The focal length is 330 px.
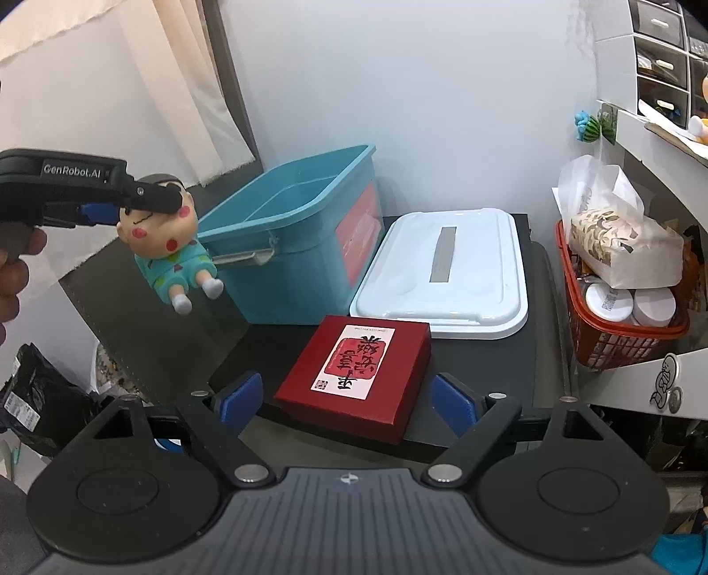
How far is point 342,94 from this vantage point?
479mm

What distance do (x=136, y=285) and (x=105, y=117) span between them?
239 mm

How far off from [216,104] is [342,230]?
0.353 meters

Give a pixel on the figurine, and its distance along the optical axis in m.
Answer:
[171, 230], 0.201 m

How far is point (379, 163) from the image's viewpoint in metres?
0.539

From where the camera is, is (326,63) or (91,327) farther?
(326,63)

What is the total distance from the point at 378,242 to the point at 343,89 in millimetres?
274

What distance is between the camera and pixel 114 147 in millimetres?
310

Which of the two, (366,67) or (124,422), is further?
(366,67)

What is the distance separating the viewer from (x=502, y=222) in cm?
43.8

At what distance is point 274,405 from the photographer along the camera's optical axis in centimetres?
31.5

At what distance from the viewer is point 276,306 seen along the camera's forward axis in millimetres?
392

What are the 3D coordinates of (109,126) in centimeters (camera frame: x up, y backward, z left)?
(22.8, -30.0, 31.8)

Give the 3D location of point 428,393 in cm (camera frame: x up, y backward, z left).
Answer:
(-8.4, -27.9, -6.9)

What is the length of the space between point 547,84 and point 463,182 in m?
0.225

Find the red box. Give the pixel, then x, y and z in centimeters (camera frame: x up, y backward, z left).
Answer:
[354, 376], at (-6.4, -26.6, -0.3)

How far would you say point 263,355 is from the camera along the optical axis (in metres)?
0.381

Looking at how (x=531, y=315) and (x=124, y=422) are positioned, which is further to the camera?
(x=531, y=315)

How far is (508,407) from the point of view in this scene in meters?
0.083
